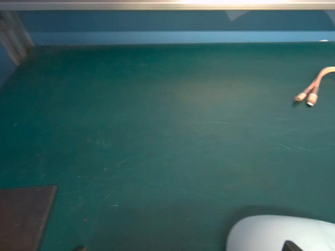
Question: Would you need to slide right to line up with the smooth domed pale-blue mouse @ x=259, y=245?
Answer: Yes.

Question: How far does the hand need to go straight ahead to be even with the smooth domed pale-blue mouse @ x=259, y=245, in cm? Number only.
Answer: 2.9

